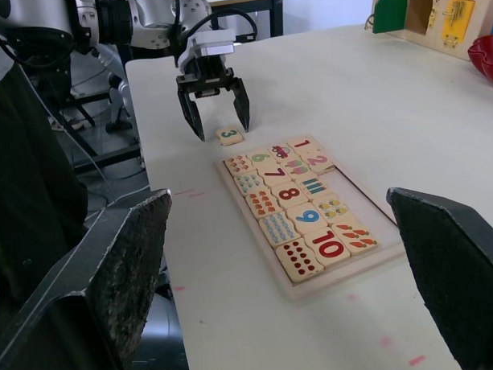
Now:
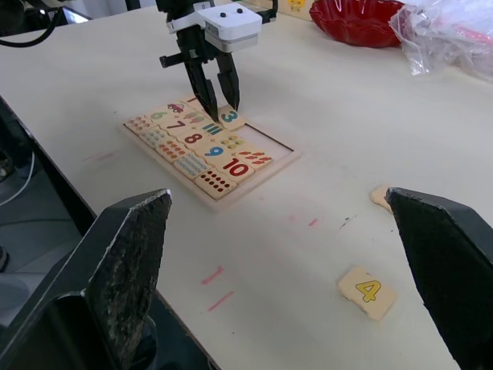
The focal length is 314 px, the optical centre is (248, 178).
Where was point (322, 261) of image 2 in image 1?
out of view
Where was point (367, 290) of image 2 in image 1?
out of view
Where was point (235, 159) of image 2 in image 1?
[330, 233]
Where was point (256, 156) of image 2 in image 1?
[358, 235]
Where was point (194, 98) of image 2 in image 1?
[303, 143]
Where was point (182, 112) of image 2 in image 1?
[285, 158]
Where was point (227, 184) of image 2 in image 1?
[311, 266]
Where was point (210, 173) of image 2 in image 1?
[295, 244]
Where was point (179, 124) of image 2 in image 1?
[279, 172]
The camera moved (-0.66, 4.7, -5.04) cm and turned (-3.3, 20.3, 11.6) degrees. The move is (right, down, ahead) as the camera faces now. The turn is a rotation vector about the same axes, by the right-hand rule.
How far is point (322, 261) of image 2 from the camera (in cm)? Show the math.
Same point in image 1: out of view, so can't triangulate
Depth ≈ 24.7 cm
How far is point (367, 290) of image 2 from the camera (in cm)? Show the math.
Same point in image 1: out of view, so can't triangulate
Depth ≈ 22.8 cm
